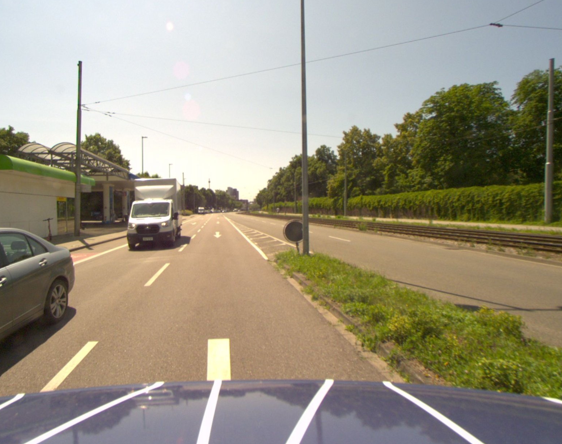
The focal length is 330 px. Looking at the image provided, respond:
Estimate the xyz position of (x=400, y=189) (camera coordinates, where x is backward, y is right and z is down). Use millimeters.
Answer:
(-49596, 15763, -4572)

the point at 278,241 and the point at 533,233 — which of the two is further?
the point at 533,233

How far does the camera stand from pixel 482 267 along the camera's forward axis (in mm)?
10205

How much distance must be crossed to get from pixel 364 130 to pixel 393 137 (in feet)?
24.0

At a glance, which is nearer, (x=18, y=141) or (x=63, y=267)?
(x=63, y=267)

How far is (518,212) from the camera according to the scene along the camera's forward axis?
2692 centimetres

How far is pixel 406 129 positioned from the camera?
53412mm

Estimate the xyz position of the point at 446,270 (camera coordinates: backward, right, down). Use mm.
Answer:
(-9648, 4152, 1248)

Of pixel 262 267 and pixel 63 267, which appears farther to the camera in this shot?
pixel 262 267

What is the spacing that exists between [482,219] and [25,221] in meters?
32.4

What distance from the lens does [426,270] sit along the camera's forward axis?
9531 mm

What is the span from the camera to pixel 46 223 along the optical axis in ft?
54.3

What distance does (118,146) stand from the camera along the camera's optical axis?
58989mm

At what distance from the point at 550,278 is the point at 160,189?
1403 cm

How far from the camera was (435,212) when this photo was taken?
1408 inches

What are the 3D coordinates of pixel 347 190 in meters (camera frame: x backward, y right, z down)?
(-55.66, 9.95, -5.06)

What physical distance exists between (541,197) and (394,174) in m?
22.9

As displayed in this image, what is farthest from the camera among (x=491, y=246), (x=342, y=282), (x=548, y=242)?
(x=548, y=242)

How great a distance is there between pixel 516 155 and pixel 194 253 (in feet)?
108

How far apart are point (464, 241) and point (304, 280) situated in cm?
1188

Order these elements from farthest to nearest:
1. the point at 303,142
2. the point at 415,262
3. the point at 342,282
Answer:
the point at 415,262
the point at 303,142
the point at 342,282

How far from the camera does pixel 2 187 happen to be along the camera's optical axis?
41.8ft

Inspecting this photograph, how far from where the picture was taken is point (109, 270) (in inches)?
350
